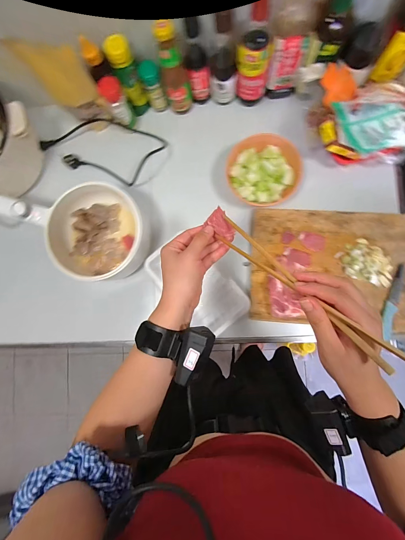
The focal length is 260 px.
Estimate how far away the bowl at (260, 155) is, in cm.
54.9
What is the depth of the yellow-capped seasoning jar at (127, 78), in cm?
54.9
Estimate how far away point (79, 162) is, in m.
0.577
